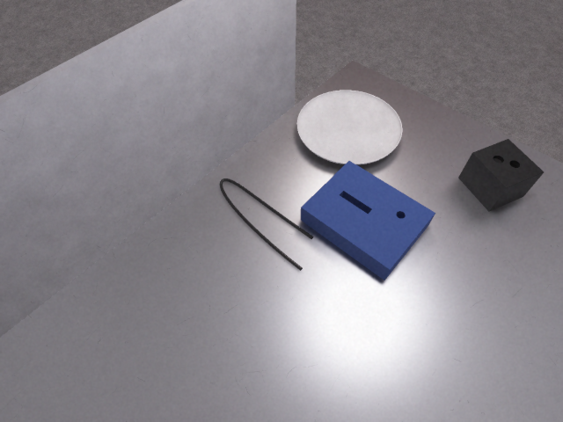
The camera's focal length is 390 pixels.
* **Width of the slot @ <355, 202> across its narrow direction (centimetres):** 1.4 cm
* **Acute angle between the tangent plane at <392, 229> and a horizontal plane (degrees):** 0 deg
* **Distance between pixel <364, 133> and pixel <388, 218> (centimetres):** 24.8 cm
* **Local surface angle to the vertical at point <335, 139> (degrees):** 90 deg
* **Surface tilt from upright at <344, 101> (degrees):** 68 deg
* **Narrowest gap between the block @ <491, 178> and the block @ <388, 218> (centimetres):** 12.0 cm
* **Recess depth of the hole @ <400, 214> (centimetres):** 1.9 cm
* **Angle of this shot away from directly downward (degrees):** 34 deg
